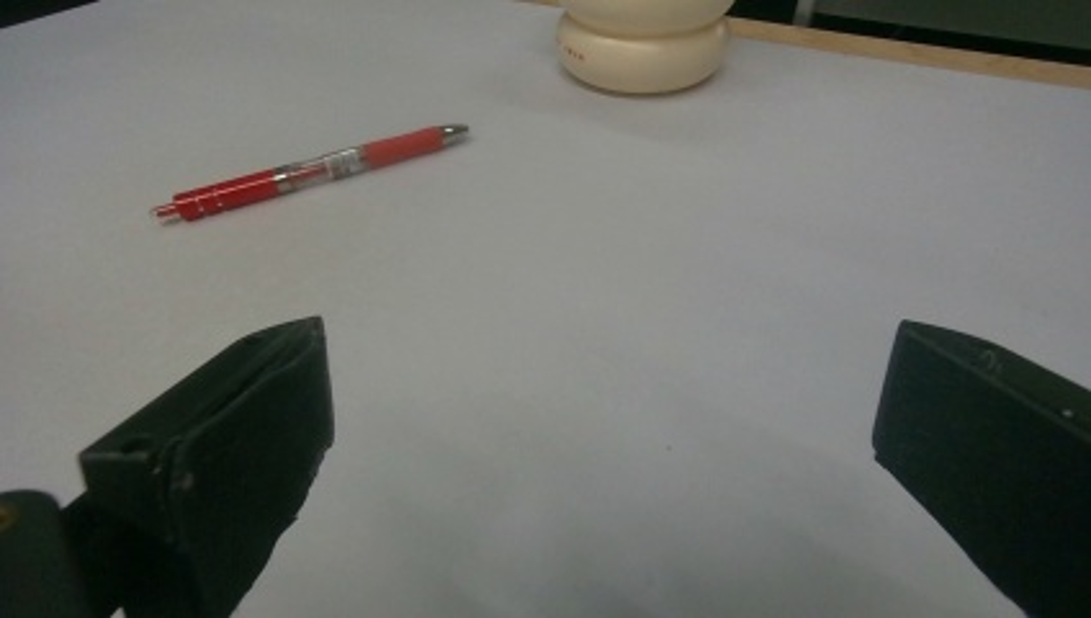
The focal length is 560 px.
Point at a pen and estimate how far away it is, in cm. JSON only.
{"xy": [248, 189], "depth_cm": 25.3}
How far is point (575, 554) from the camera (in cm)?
14.1
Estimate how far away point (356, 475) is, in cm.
15.9
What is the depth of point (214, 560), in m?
0.060
